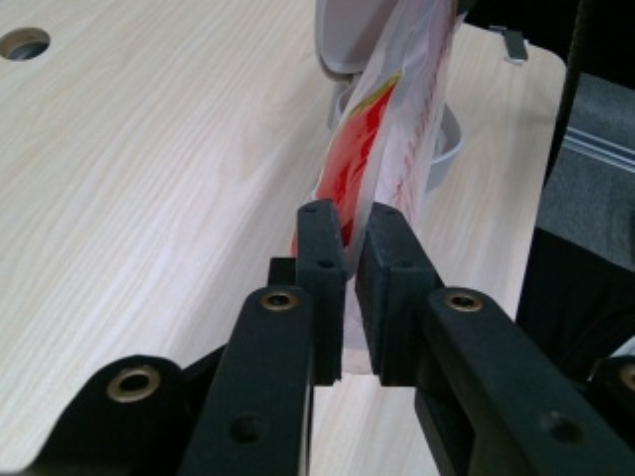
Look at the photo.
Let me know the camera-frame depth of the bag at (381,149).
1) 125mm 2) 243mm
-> 1
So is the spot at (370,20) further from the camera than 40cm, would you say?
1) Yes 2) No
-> 2
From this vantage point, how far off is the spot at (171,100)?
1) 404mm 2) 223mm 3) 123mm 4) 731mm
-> 1
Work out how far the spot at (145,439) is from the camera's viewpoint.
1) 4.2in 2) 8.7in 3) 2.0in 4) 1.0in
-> 3
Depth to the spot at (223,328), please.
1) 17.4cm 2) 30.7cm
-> 2
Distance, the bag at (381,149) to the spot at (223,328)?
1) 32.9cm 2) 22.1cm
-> 2
